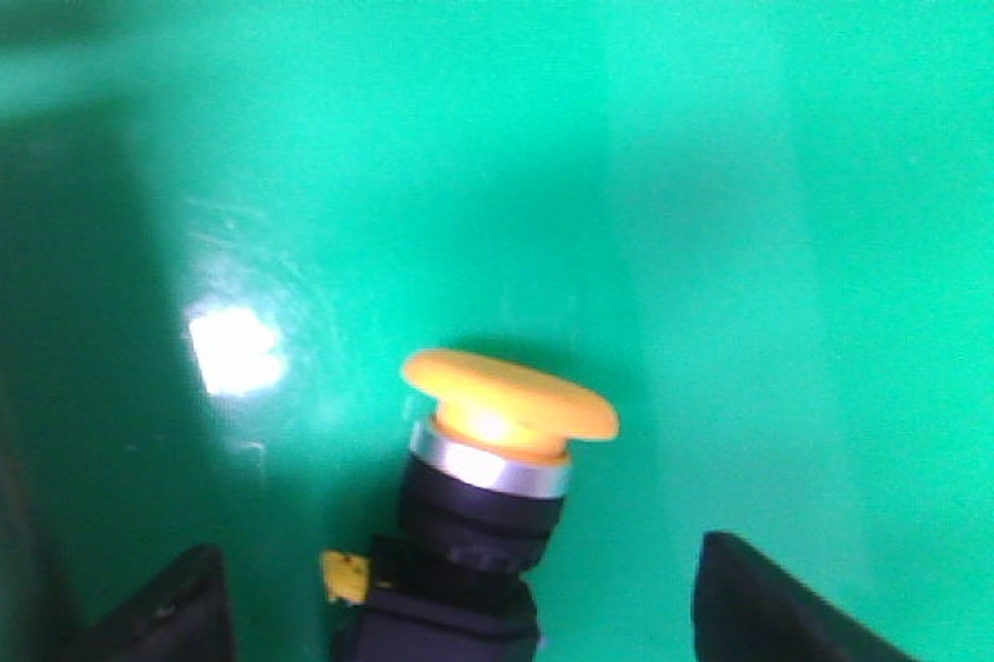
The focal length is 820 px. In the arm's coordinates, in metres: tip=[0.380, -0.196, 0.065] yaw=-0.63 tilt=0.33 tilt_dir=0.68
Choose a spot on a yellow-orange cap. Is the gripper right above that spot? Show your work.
Yellow-orange cap: at (521, 412)
Where the gripper would land: (475, 604)
Offset right in the image: about 0.008 m
Offset up in the image: about 0.027 m
Image right, in the arm's axes = (cos(yaw), sin(yaw)) = (cos(-0.63), sin(-0.63)) = (0.808, -0.589)
Image up, in the arm's axes = (-sin(yaw), cos(yaw)) = (0.589, 0.808)
Move = offset right * image right + offset up * image up = 0.008 * (0.808, -0.589) + 0.027 * (0.589, 0.808) = (0.022, 0.017) m
Target = tip + move = (0.380, -0.196) + (0.022, 0.017) = (0.402, -0.179) m
Distance to move = sqrt(0.022^2 + 0.017^2) = 0.028 m
Lined up (within 0.02 m)? 0.028 >= 0.02, so no
